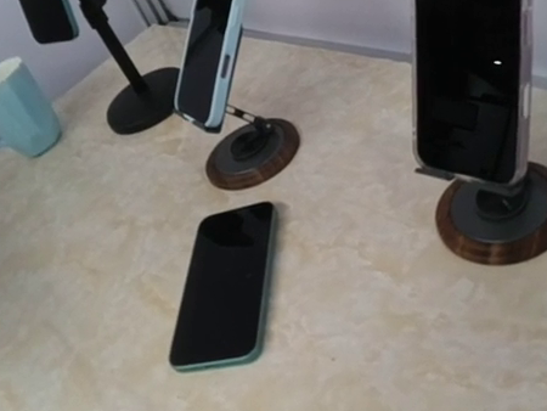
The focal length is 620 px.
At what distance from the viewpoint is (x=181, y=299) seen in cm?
46.9

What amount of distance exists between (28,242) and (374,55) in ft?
1.370

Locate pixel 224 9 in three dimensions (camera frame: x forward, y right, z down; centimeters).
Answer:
(48.9, -4.1, -15.9)

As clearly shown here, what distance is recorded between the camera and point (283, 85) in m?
0.650

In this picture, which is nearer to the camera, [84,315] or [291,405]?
[291,405]

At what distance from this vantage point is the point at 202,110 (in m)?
0.514

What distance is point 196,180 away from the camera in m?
0.589

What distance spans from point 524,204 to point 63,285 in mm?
403

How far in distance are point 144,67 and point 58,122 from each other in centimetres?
14.2

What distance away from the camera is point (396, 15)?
594mm

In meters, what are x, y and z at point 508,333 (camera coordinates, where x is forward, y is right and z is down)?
(0.346, 0.138, 0.076)

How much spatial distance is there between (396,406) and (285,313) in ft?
0.371

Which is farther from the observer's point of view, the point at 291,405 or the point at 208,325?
the point at 208,325

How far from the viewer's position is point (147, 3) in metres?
0.966

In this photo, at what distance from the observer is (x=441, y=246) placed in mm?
414

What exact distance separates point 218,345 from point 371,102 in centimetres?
27.2

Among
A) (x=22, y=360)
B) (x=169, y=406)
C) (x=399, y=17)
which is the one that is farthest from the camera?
(x=399, y=17)

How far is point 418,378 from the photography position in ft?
1.148

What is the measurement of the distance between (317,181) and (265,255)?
3.45 inches

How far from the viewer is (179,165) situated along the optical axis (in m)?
0.620

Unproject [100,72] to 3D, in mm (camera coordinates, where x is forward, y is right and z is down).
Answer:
(898, -259, -197)

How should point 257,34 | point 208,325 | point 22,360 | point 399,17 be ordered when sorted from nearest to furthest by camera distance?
point 208,325, point 22,360, point 399,17, point 257,34

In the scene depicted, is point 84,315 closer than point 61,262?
Yes
